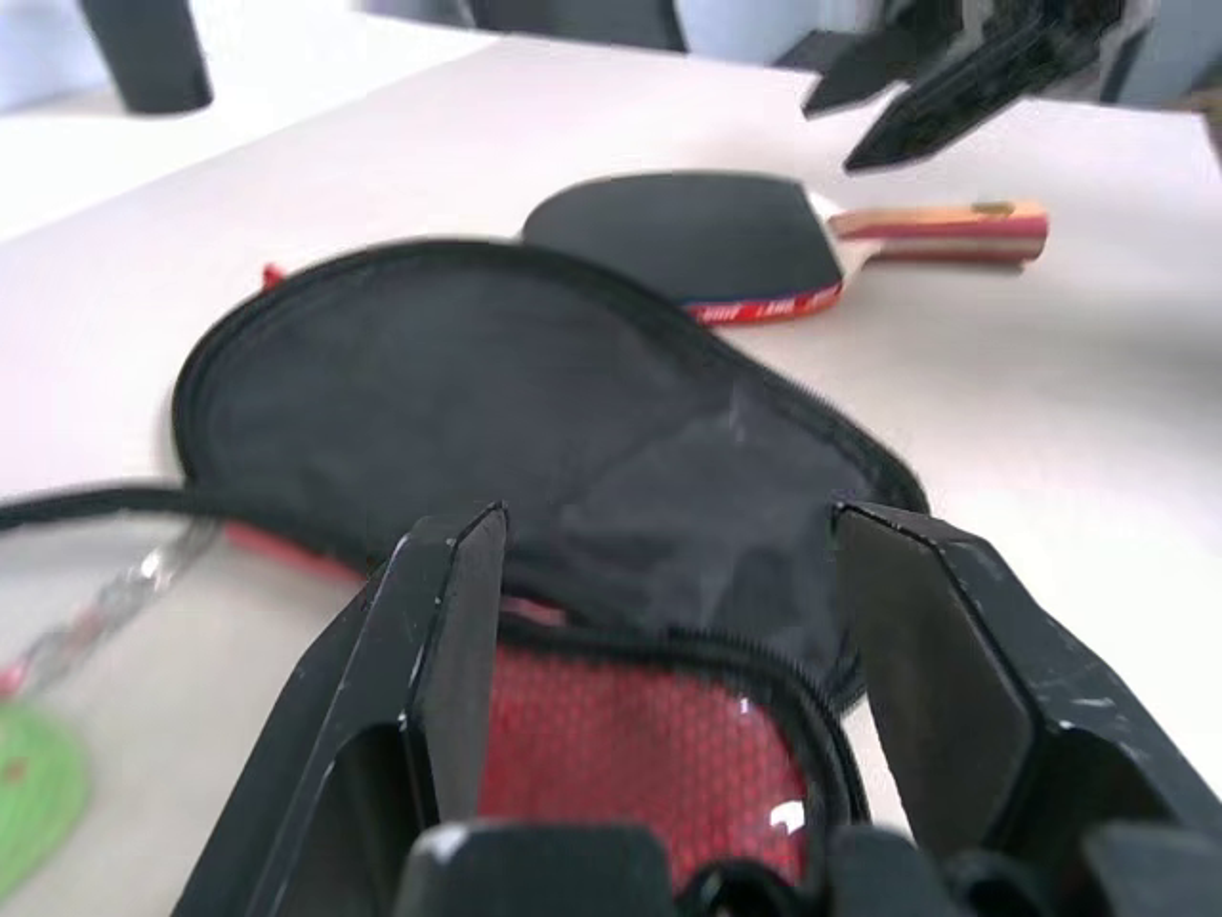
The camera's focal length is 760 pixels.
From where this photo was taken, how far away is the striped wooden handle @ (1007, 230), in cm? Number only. 35.4
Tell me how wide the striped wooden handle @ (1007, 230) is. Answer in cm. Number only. 2.5
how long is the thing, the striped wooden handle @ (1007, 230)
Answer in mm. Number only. 97
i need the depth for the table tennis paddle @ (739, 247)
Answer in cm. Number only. 36.4
